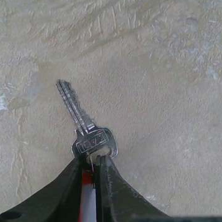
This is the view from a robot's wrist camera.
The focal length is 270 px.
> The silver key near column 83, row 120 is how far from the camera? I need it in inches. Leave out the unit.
5.9
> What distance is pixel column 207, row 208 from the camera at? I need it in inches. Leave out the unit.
6.7
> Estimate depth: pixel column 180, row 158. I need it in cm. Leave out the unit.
16.4
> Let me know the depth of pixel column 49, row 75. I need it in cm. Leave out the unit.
14.7
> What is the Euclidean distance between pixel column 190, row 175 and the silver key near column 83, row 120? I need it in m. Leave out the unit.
0.075
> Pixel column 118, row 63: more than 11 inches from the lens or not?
no
